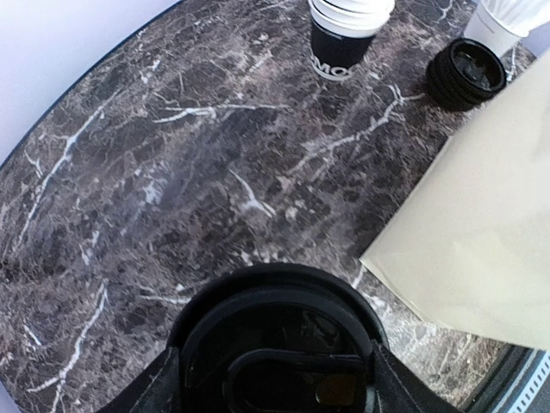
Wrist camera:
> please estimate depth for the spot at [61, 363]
Approx. 270 mm.
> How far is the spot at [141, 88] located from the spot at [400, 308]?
Approx. 425 mm.
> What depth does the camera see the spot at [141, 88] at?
Approx. 354 mm.
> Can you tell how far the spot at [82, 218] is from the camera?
Approx. 313 mm.
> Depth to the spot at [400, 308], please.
Approx. 292 mm.
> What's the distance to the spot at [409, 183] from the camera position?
Approx. 326 mm.
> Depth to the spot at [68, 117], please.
Approx. 346 mm.
